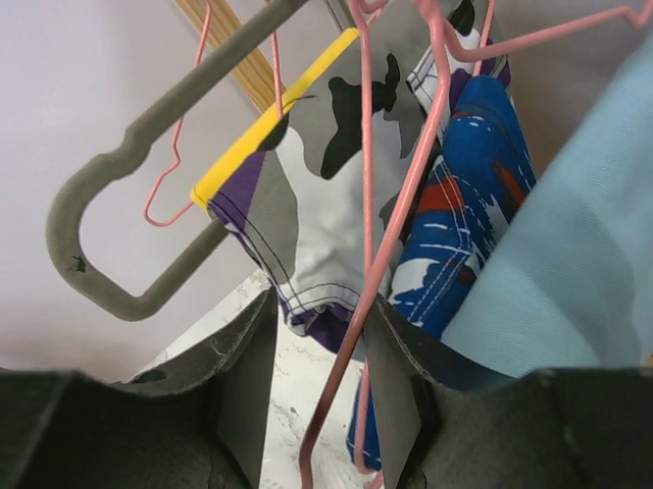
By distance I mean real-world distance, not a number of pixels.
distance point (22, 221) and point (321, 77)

59.9 centimeters

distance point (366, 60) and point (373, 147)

4.9 centimeters

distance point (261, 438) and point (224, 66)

15.8 centimeters

